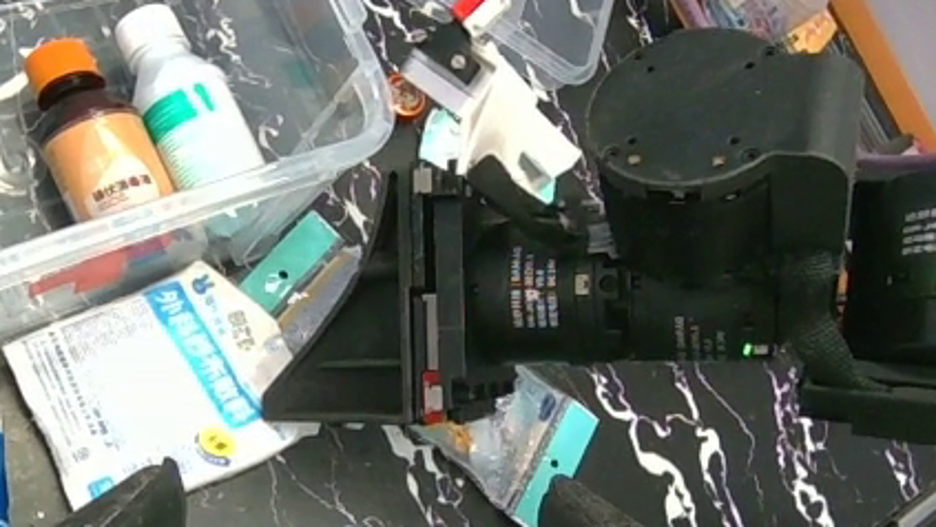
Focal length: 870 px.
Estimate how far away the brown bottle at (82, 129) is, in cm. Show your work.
Actual size: about 4.0 cm
Opposite edges: (42, 150), (129, 107)
Apparent size = sqrt((129 - 42)^2 + (150 - 107)^2) = 97 px
Depth = focal length * actual size / apparent size = 870 * 4.0 / 97 = 35.9 cm
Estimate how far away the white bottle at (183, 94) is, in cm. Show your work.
Actual size: about 3.9 cm
Opposite edges: (142, 114), (223, 75)
Apparent size = sqrt((223 - 142)^2 + (114 - 75)^2) = 90 px
Depth = focal length * actual size / apparent size = 870 * 3.9 / 90 = 37.7 cm
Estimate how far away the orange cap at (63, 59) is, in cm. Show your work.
Actual size: about 2.7 cm
Opposite edges: (28, 72), (90, 50)
Apparent size = sqrt((90 - 28)^2 + (72 - 50)^2) = 66 px
Depth = focal length * actual size / apparent size = 870 * 2.7 / 66 = 35.6 cm
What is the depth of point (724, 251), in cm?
25.2
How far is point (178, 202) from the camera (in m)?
0.278
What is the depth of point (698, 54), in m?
0.241
